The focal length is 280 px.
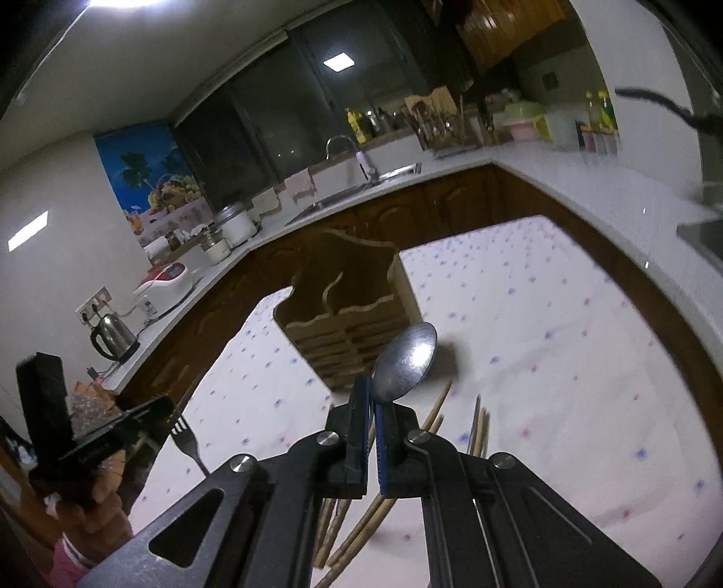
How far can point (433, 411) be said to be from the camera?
27.3cm

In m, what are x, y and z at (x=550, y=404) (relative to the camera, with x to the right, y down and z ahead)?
(0.174, 0.089, 0.213)

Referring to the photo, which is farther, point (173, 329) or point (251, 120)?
point (251, 120)

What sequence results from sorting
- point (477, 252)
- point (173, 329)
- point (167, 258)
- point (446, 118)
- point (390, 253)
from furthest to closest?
point (167, 258) > point (446, 118) > point (173, 329) > point (477, 252) > point (390, 253)

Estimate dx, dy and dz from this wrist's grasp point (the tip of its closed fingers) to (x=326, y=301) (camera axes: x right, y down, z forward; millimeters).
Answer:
(-43, -46, 149)

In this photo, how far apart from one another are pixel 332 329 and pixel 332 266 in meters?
0.08

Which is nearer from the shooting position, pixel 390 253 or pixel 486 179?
pixel 390 253

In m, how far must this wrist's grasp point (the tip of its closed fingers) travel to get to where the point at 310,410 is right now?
0.25

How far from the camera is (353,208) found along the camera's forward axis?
1302 millimetres

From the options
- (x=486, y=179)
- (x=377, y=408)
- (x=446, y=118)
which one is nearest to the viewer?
(x=377, y=408)

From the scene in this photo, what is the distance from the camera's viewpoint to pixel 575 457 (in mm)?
160

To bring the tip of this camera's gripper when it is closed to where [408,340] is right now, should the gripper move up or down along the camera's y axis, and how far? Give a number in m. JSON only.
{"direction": "up", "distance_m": 0.024}

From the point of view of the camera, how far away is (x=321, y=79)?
1.45 m

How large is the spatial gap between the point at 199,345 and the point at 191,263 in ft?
2.85

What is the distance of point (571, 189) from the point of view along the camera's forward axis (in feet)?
1.46

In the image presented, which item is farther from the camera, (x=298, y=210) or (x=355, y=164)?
(x=298, y=210)

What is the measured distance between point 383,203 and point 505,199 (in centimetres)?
57.6

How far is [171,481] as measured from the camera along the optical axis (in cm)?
30.6

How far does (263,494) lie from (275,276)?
1.67 metres

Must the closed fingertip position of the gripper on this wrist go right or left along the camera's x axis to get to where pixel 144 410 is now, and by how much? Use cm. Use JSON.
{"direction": "left", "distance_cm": 19.0}

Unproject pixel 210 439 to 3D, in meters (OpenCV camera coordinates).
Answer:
(-0.255, 0.209, 0.364)

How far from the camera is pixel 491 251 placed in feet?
1.57

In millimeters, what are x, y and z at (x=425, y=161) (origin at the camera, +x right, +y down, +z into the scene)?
(346, -889, 1472)

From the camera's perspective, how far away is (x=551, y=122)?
677 millimetres

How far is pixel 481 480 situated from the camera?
0.06 m

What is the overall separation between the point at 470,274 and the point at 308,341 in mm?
294

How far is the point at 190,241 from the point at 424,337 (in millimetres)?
2102
